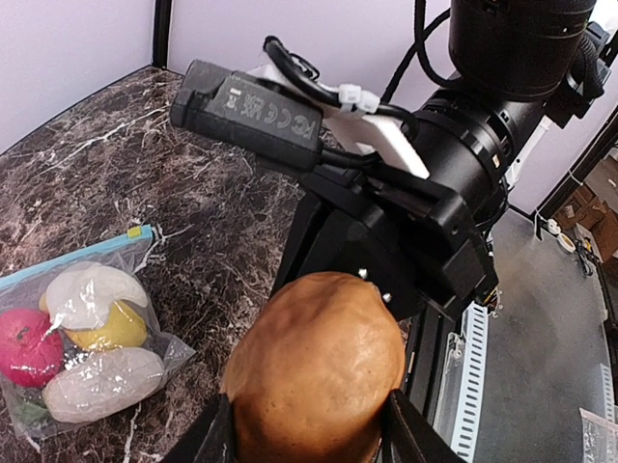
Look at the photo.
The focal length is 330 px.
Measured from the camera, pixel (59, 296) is 23.6 cm away.
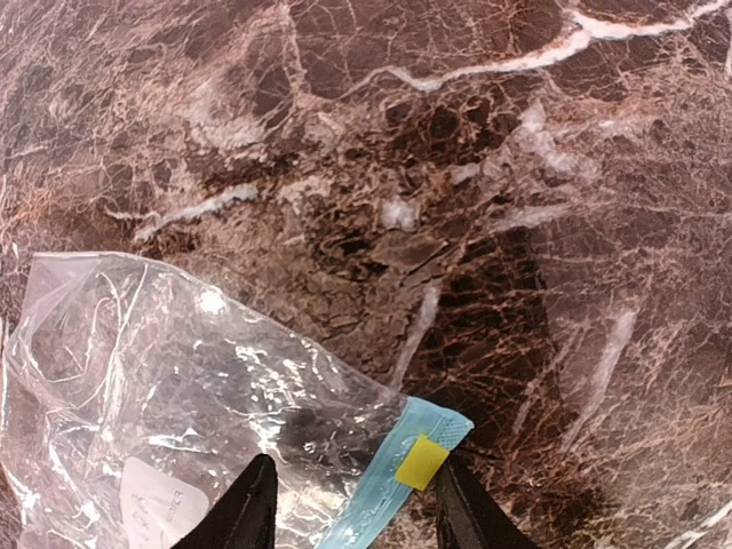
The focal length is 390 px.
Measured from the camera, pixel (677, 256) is 8.0 cm away.
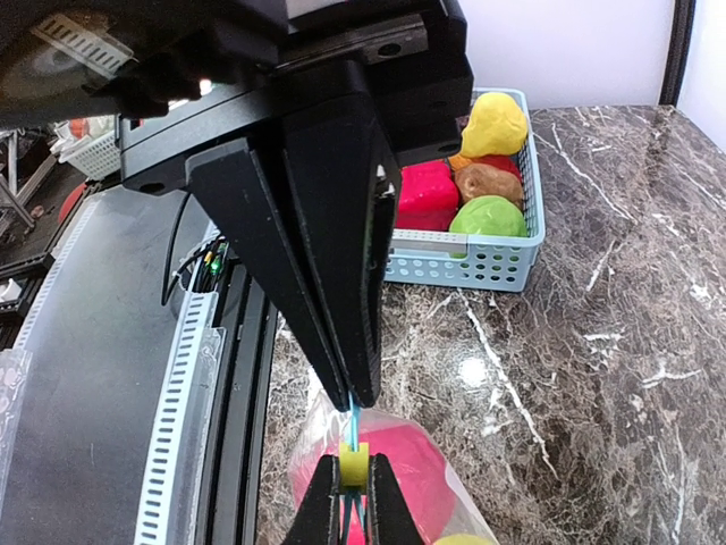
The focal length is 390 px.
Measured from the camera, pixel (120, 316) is 45.4 cm away.
